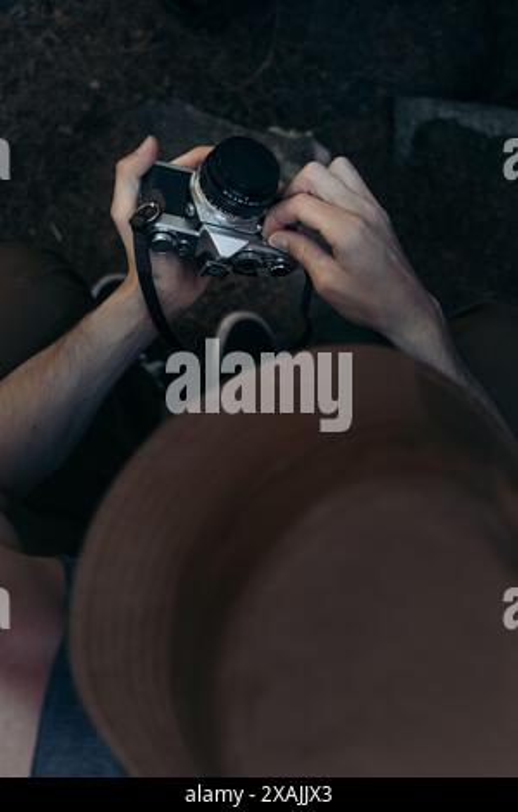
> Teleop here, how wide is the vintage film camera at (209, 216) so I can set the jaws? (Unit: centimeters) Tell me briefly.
The vintage film camera at (209, 216) is approximately 14 centimeters in width.
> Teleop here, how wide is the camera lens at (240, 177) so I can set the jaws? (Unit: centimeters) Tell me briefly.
The camera lens at (240, 177) is approximately 6 centimeters in width.
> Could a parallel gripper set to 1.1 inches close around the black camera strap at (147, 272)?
Yes
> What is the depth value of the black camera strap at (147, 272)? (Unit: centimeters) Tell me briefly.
Looking through the camera, the black camera strap at (147, 272) is about 111 centimeters away.
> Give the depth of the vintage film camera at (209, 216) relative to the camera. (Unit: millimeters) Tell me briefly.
The distance from the camera to the vintage film camera at (209, 216) is 1070 millimeters.
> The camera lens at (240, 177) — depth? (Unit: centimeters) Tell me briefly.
The camera lens at (240, 177) has a depth from the camera of 103 centimeters.
